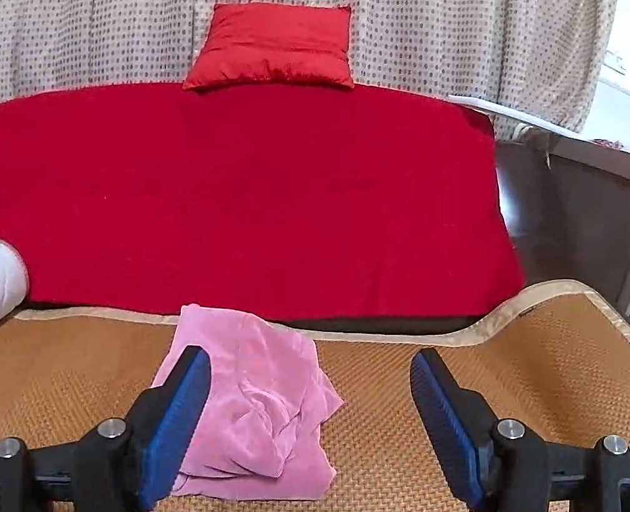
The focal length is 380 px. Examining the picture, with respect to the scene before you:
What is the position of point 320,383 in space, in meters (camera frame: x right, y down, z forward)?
(0.008, 0.175, 0.506)

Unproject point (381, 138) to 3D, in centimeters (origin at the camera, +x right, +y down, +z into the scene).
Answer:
(15.3, -27.1, 84.7)

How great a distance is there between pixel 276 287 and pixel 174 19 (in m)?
0.858

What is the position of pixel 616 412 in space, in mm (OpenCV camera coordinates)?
(474, 247, 424)

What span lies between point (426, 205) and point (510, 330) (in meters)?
0.331

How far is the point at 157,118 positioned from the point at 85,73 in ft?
1.419

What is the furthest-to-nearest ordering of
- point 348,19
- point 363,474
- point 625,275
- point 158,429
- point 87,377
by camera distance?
point 348,19 > point 625,275 > point 87,377 > point 363,474 > point 158,429

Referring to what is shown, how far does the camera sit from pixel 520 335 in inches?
26.48

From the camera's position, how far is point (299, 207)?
0.806m

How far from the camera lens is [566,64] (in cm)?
105.8

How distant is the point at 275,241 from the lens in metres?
0.786

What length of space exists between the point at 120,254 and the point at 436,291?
680 millimetres

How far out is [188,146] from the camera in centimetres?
81.8

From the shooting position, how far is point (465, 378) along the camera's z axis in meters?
0.631

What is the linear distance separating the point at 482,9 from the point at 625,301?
0.940m

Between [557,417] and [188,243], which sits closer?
[557,417]

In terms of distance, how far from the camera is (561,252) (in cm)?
90.4

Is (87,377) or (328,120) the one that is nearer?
(87,377)

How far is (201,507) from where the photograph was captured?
1.153 ft

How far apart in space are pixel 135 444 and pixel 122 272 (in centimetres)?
76.4

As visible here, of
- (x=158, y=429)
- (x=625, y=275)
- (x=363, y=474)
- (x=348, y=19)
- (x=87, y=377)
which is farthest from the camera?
(x=348, y=19)

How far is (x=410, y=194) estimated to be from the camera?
0.828 meters
